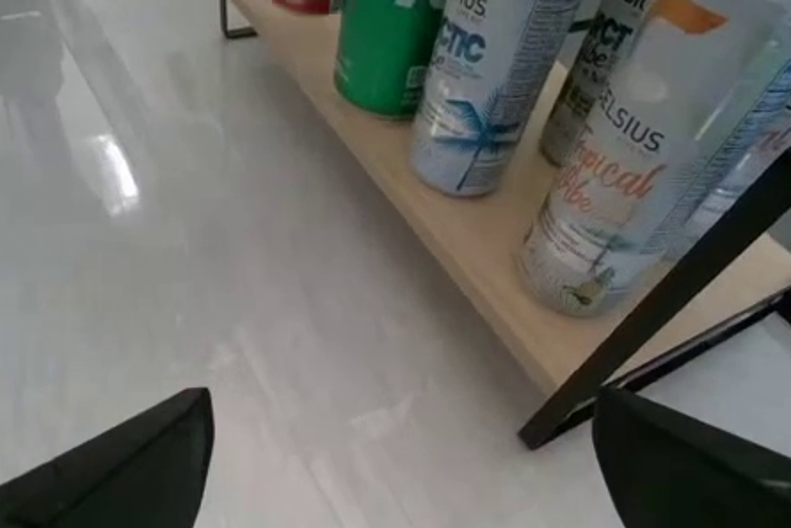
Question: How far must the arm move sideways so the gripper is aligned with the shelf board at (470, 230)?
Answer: Right by 51mm.

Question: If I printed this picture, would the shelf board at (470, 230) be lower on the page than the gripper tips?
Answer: No.

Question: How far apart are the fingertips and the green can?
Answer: Approximately 266mm.

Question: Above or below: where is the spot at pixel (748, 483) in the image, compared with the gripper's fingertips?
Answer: Below.

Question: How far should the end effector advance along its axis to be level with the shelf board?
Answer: Approximately 206mm.

